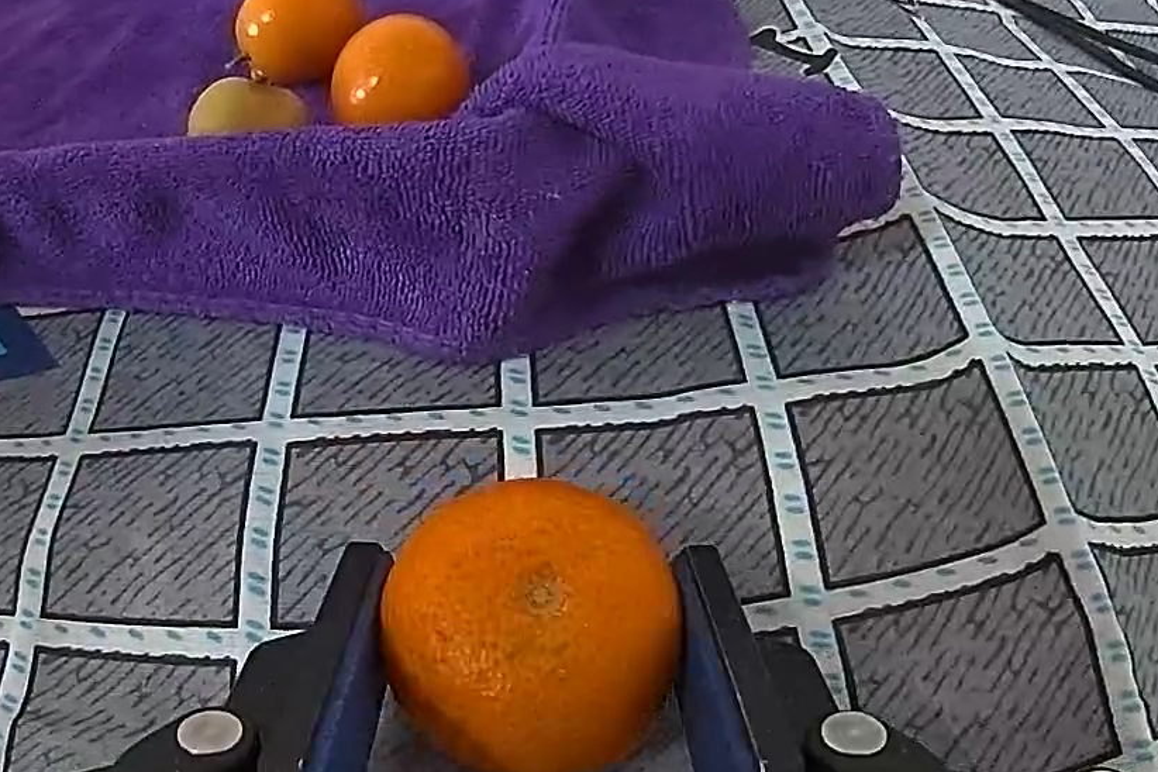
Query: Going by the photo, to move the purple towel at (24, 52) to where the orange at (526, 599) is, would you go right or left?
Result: right
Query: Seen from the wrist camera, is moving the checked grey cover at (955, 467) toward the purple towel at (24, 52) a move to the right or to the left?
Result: left
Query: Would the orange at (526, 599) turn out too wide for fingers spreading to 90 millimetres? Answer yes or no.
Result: no
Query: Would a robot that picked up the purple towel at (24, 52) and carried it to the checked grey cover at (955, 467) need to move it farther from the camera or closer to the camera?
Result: closer
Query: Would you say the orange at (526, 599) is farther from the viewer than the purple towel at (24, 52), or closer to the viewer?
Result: closer
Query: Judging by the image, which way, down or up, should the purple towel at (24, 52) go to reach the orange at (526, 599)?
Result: down
